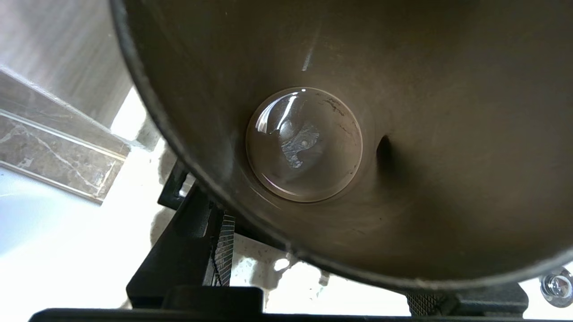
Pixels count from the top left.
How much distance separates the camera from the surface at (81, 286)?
21.5 cm
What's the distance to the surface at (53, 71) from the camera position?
12.9 cm
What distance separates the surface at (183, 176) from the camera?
18.0 cm
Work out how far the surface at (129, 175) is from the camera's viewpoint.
23.3 cm
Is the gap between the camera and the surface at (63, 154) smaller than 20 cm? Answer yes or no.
No
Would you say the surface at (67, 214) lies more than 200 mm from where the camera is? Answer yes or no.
Yes
